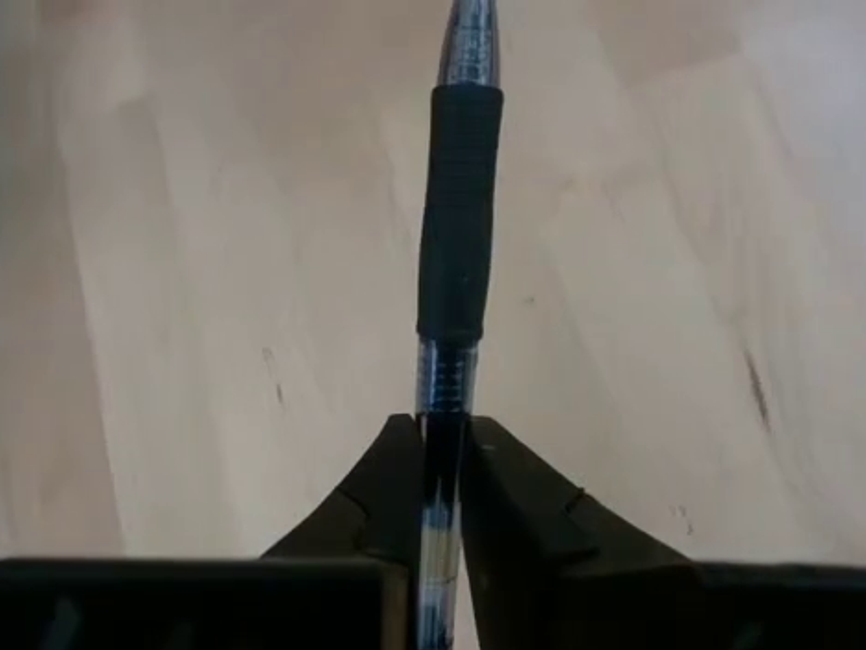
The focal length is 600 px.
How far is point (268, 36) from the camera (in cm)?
26.6
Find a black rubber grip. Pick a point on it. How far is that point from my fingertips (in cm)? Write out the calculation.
Where the fingertips would meet: pixel (441, 442), depth: about 11.0 cm
Black rubber grip: pixel (468, 104), depth: about 9.2 cm
Forward = object depth - fingertip depth = 9.2 - 11.0 = -1.8 cm
Right of the fingertips: about 0.3 cm
Down from the fingertips: about -5.5 cm
Straight-line distance = sqrt(forward^2 + right^2 + down^2) = sqrt((-1.8)^2 + 0.3^2 + (-5.5)^2) = 5.8 cm
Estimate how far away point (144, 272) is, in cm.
25.4
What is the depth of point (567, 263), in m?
0.227
